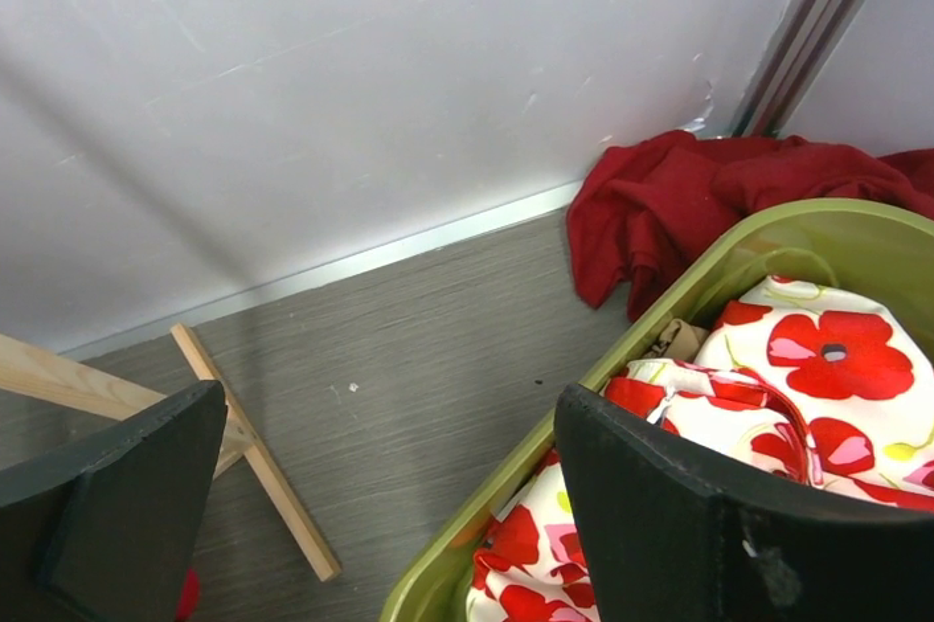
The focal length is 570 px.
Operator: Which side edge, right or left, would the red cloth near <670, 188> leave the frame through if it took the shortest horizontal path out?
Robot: right
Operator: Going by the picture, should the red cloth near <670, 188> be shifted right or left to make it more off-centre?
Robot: right
